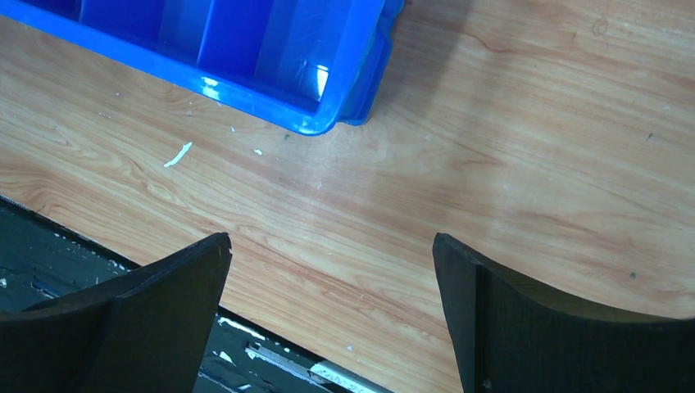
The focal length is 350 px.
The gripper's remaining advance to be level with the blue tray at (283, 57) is 0.143 m.
